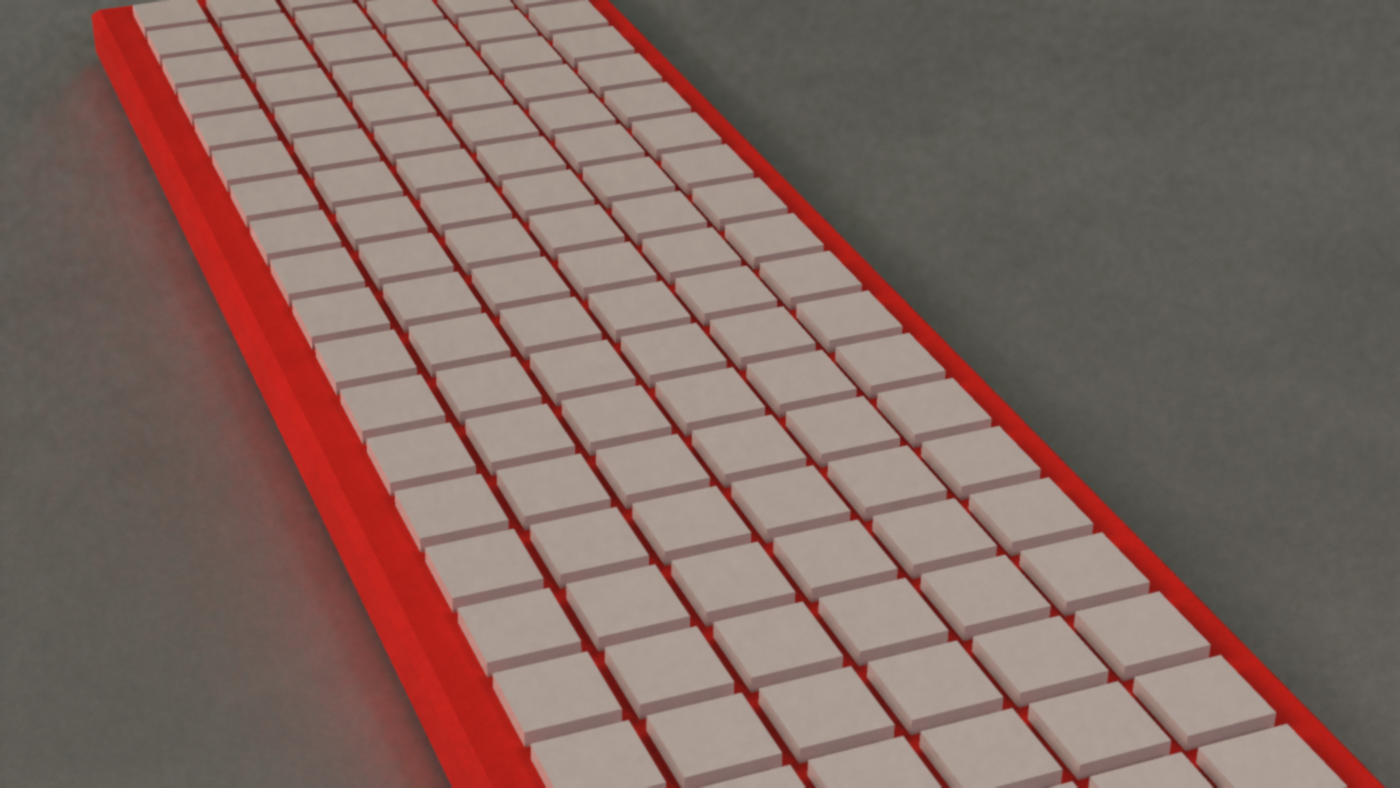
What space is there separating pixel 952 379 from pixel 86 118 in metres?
0.255

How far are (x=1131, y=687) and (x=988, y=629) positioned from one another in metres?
0.026

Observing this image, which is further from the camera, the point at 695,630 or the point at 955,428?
the point at 955,428

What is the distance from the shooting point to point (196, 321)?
52.2cm

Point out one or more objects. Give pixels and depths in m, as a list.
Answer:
- keyboard (656, 430): 0.453 m

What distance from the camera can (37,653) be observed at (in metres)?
0.420

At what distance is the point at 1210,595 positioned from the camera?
43.8 centimetres

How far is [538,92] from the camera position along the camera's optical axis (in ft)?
1.919

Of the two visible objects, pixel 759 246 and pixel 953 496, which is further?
pixel 759 246

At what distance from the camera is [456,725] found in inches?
15.07

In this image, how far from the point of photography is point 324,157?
1.813 feet

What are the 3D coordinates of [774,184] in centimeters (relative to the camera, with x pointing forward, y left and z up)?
(55.0, -1.7, 4.7)

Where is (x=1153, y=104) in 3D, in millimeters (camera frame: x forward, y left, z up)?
(624, -116, 74)

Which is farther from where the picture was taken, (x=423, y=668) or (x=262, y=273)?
(x=262, y=273)

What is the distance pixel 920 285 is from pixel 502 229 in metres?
0.093

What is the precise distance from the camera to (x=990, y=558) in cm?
41.8

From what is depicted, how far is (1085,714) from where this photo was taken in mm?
381

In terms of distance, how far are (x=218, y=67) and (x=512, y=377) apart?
170 millimetres
